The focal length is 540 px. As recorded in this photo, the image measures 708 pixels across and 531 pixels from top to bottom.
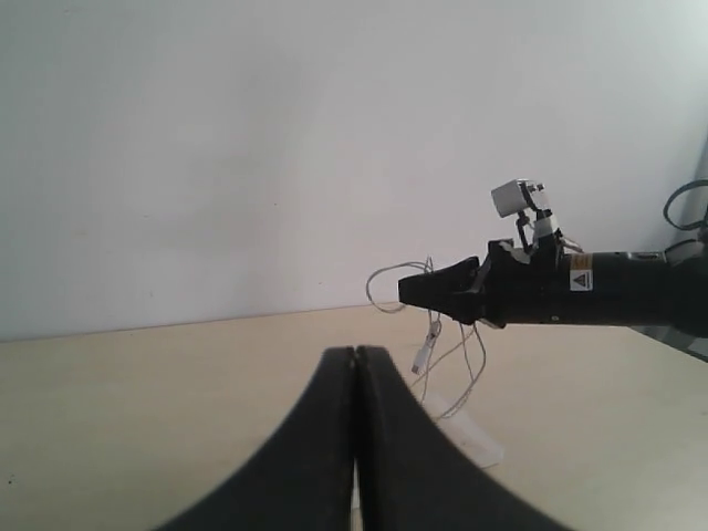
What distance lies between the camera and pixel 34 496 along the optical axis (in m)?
0.395

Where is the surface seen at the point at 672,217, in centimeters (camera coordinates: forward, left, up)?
(130.9, -76.2, 5.7)

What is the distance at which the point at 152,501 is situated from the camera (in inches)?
16.14

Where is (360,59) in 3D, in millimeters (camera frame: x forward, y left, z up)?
(708, -11, 236)

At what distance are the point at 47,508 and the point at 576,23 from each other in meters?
0.953

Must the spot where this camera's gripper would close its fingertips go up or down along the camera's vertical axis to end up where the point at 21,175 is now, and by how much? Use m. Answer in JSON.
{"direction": "up", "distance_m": 0.098}

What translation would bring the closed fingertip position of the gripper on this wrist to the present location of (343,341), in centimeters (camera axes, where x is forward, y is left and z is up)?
(60.6, 1.2, -10.2)

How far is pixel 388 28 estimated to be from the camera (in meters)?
0.716

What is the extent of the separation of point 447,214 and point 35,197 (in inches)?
23.01

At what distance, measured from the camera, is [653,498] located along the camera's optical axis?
0.525 metres

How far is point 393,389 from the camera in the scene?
0.312ft

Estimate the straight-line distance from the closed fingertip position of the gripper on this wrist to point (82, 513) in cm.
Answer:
36.6

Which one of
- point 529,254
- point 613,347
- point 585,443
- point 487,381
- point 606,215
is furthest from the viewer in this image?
point 606,215

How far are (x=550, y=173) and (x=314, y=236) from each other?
1.624ft

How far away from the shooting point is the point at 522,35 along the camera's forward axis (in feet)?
2.786

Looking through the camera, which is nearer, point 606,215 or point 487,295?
point 487,295

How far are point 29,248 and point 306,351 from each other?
0.327m

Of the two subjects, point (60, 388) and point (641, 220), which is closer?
point (60, 388)

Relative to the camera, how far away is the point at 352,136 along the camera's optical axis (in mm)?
742

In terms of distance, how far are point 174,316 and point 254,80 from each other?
0.309 meters

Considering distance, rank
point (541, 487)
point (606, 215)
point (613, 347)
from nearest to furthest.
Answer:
point (541, 487) < point (613, 347) < point (606, 215)

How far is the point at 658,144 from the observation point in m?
1.168

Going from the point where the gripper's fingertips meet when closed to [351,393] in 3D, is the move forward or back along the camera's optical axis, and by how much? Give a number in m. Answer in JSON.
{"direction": "back", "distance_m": 0.024}

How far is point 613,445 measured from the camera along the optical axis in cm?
60.6

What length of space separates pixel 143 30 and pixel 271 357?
0.383m

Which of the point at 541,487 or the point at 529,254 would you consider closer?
the point at 529,254

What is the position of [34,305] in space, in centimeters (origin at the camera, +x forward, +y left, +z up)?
(59.7, 34.4, -7.0)
